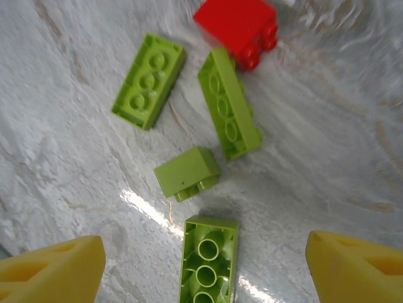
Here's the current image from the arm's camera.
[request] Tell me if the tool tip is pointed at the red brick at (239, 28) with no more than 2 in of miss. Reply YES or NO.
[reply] NO
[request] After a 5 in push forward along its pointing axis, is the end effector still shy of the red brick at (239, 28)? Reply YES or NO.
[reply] NO
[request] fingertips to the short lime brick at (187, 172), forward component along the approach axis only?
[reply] 0.055 m
